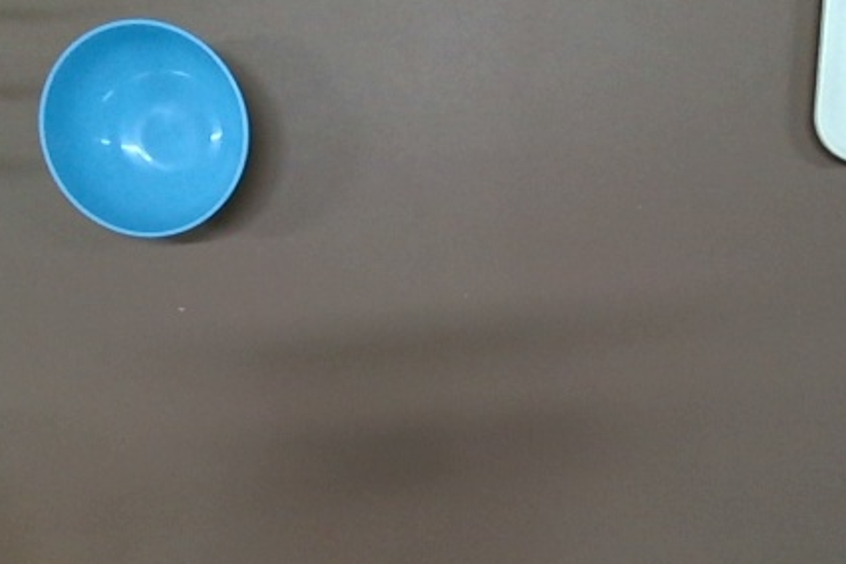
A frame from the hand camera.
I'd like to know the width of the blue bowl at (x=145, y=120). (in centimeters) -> That'd be about 12.9cm.
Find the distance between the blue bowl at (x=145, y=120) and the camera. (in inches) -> 20.4in from the camera.
